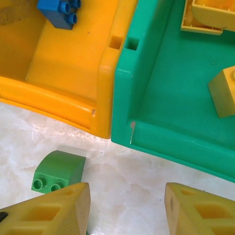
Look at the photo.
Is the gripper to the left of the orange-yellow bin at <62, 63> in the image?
No.
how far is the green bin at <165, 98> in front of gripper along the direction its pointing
3.7 inches.
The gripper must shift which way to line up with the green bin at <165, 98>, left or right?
Right.
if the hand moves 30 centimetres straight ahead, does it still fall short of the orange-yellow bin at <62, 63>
No.
